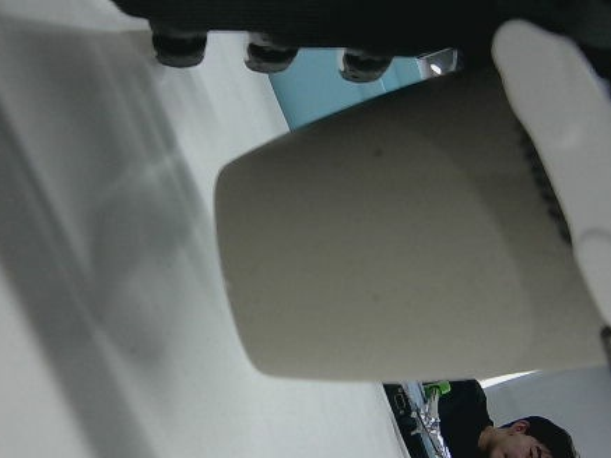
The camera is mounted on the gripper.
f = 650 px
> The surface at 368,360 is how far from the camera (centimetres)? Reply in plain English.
Maybe 12.0 cm.
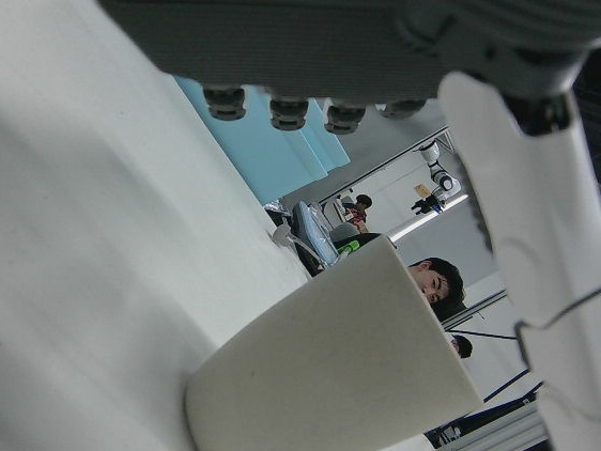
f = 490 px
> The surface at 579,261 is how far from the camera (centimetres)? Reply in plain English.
Maybe 7.9 cm.
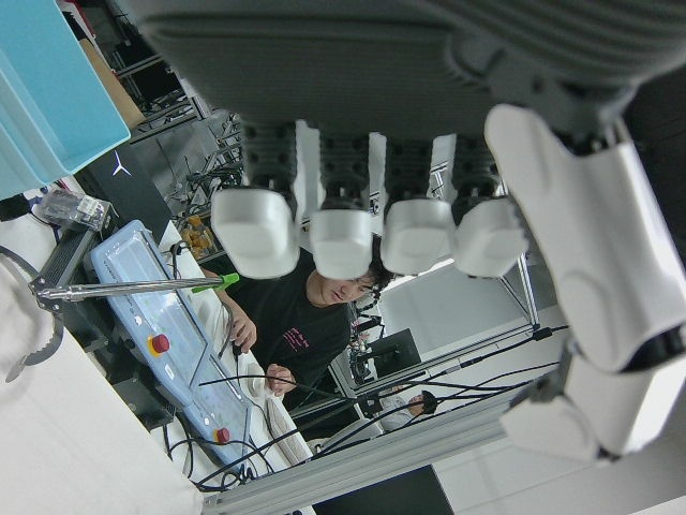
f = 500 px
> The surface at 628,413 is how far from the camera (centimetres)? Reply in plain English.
Maybe 8.6 cm.
